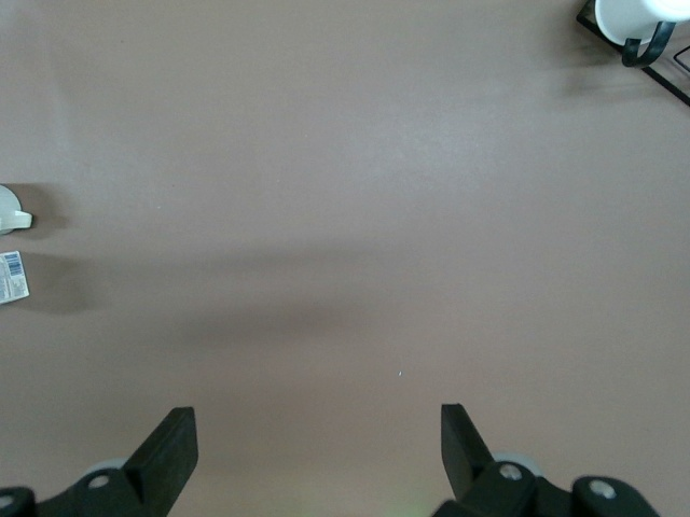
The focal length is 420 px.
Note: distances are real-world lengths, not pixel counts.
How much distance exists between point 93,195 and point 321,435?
19.98 inches

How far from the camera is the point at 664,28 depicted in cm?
42.1

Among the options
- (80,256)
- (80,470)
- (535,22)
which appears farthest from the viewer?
(80,470)

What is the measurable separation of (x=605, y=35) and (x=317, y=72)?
0.377 metres

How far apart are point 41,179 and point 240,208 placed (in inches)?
11.92

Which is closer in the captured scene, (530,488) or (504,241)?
(530,488)

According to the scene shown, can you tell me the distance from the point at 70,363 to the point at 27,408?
0.371ft

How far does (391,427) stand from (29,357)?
0.588 meters

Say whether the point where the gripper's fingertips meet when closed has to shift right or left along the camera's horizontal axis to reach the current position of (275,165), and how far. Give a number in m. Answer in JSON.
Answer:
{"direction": "left", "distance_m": 0.092}

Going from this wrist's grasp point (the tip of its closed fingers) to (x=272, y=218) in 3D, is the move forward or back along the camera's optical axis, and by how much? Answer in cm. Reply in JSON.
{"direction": "forward", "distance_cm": 44.5}

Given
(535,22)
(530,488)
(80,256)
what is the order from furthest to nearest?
(80,256) > (535,22) > (530,488)

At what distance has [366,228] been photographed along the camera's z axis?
0.605m

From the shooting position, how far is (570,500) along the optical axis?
0.099 metres

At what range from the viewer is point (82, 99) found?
593 mm

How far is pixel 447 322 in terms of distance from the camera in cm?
62.2

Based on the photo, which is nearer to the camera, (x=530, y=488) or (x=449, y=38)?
(x=530, y=488)

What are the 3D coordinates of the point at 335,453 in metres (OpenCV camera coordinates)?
(-0.019, 0.312, 0.668)

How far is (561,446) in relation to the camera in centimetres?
64.6

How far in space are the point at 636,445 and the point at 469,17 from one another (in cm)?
67.9

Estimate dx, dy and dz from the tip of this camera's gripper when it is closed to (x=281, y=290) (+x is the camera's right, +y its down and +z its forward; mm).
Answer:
(-88, -15, 462)

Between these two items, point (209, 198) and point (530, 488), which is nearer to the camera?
point (530, 488)

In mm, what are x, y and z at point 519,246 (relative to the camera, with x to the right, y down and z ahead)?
(246, -20, 598)

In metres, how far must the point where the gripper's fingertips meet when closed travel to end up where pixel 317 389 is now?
0.508

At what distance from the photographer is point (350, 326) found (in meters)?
0.631

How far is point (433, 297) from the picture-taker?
617 mm

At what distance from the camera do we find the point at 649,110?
55.8cm

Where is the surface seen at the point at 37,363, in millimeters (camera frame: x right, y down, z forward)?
(-498, 166, 662)
